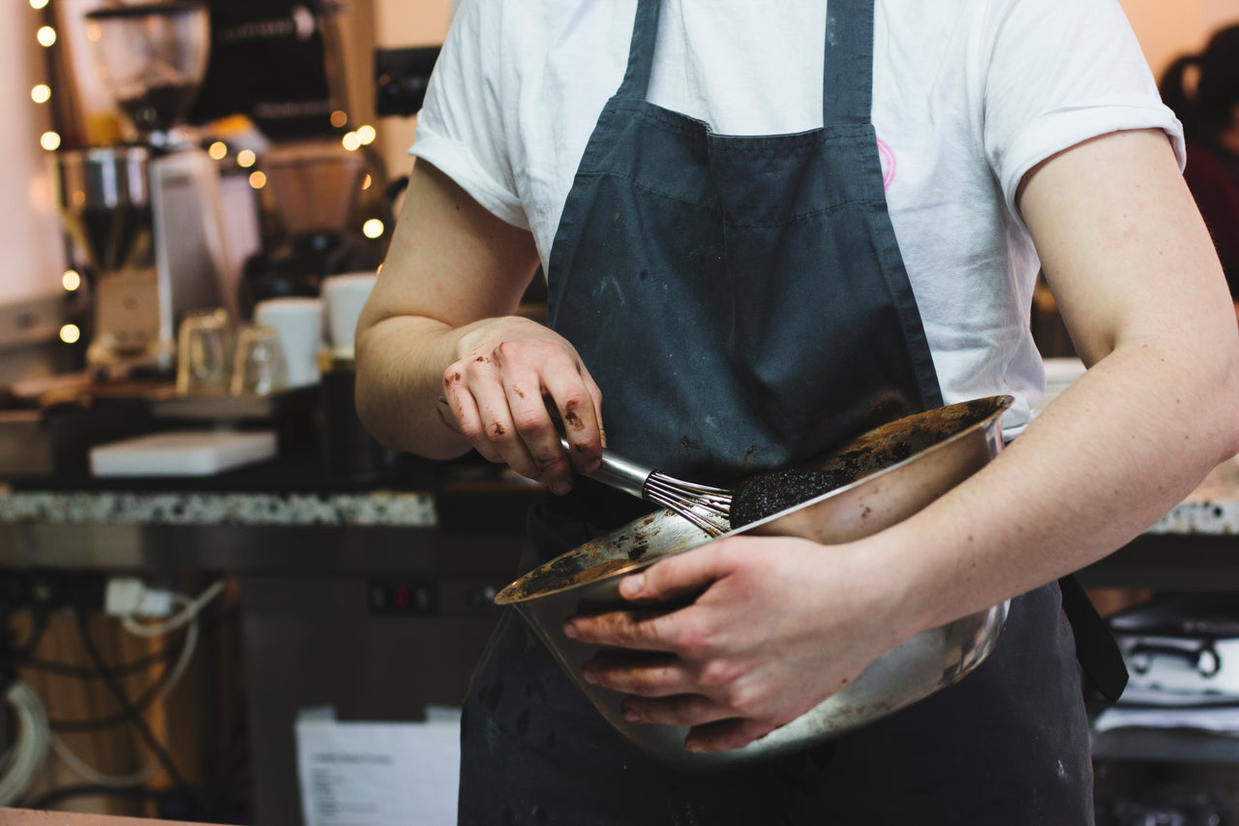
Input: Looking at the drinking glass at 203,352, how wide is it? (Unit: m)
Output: 0.06 m
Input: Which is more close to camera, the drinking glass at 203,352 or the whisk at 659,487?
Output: the whisk
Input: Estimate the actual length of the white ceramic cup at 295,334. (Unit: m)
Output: 0.09 m
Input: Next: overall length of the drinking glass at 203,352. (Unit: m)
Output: 0.09 m
